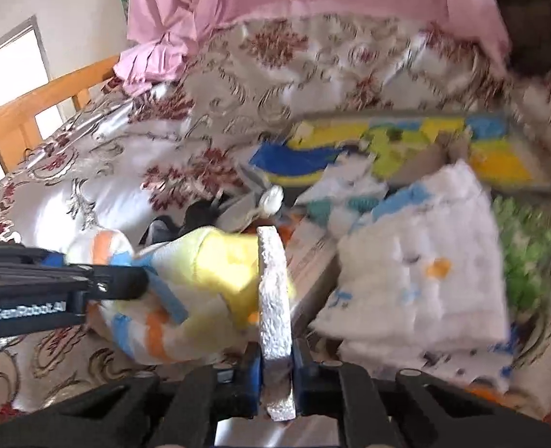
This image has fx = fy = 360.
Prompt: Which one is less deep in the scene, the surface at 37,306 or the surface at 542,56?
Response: the surface at 37,306

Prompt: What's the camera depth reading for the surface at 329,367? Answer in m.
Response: about 0.091 m

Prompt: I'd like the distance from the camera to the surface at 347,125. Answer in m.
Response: about 0.567 m

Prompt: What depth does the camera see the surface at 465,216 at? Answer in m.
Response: about 0.202 m

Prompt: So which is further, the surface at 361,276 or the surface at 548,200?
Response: the surface at 548,200

